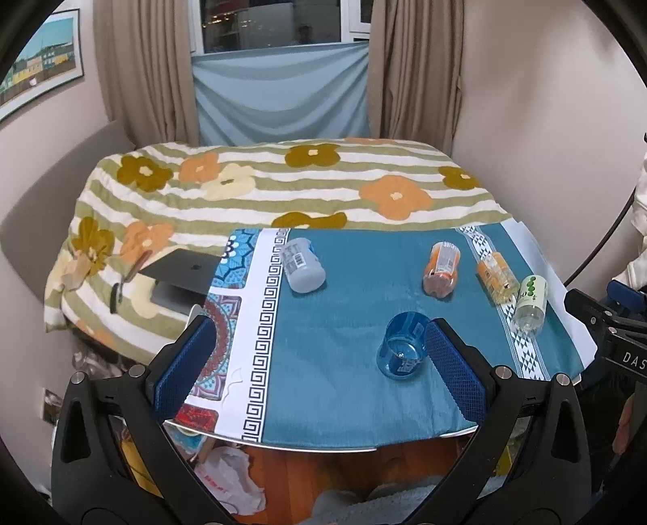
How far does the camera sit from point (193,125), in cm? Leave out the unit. 130.7
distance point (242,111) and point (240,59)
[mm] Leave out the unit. 361
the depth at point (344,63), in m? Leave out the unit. 1.207
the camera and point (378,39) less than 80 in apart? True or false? True
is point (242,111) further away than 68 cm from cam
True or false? True
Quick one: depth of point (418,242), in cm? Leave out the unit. 49.1
